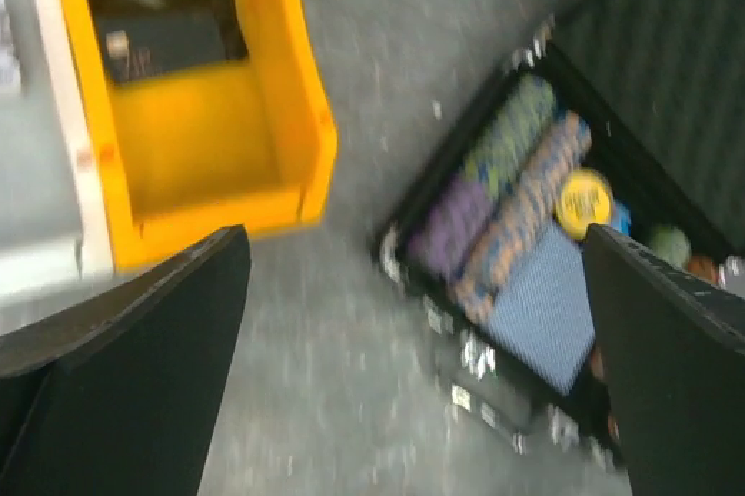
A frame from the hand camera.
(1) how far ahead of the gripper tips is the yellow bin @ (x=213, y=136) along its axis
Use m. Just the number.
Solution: 0.180
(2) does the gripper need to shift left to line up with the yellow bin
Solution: Yes.
